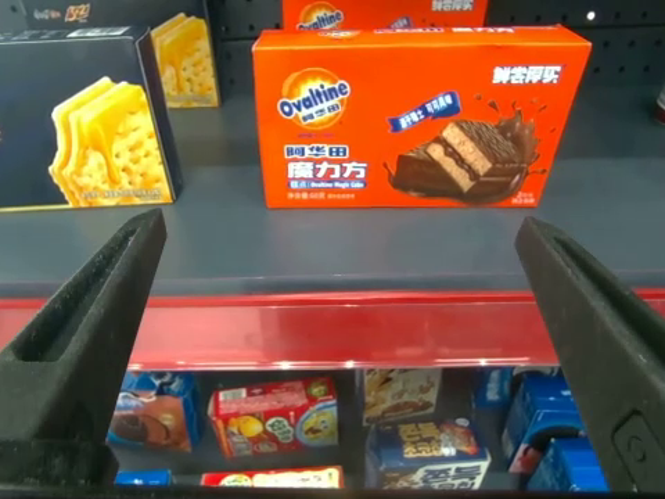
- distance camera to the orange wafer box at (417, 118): 26 centimetres
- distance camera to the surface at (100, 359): 8 centimetres
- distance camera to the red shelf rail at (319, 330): 24 centimetres
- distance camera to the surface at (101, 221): 28 centimetres
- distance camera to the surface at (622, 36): 46 centimetres
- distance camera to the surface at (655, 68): 47 centimetres
